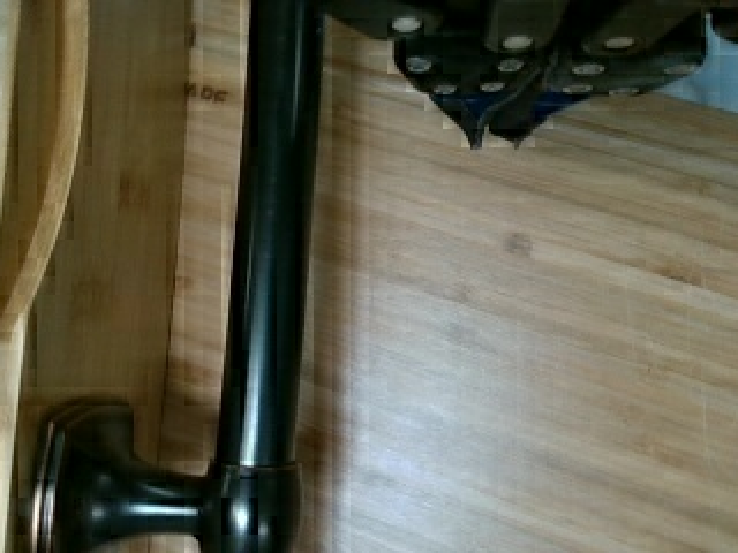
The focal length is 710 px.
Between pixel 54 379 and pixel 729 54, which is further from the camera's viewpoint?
pixel 729 54

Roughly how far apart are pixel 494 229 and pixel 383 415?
76 mm

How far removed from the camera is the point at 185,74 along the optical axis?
0.264m

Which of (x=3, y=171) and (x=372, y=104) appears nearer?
(x=3, y=171)

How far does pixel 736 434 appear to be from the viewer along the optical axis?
23.6 centimetres

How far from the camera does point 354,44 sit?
10.24 inches

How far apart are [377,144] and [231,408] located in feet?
0.370

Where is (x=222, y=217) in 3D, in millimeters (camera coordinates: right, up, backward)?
(-54, 22, -262)

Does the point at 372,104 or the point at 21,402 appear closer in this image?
the point at 21,402

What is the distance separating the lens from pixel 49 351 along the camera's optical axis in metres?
0.182

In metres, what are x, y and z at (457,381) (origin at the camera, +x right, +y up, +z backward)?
(0.031, -0.037, -0.249)

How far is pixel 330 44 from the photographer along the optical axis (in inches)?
10.31

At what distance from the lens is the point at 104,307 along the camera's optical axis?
0.211 m

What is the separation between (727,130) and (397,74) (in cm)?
11.4

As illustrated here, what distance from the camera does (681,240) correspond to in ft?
0.795

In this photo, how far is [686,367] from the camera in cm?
24.0

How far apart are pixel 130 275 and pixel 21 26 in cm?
8.0

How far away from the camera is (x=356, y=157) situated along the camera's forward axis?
0.258 metres

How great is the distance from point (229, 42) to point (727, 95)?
177 mm

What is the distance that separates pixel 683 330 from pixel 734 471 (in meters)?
0.048

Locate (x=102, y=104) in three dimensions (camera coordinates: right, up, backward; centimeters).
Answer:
(-7.7, 5.0, -20.5)
